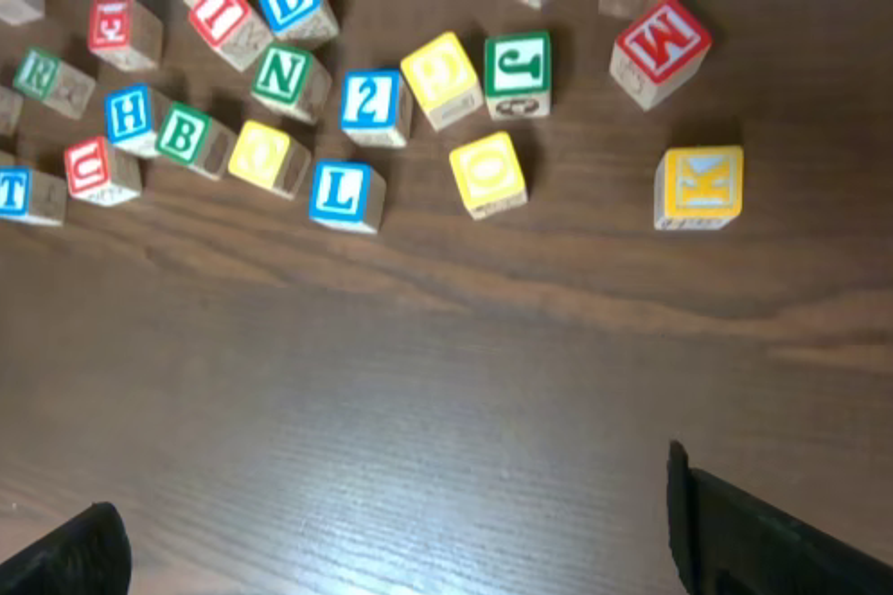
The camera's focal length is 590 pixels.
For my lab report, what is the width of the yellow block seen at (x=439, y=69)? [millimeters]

Somewhere near 29 millimeters.

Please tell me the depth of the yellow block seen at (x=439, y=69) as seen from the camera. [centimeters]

28.4 centimeters, roughly.

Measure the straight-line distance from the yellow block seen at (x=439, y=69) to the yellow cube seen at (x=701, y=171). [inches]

Looks like 5.1 inches.

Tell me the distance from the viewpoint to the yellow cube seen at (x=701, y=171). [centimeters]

Around 24.9 centimeters.

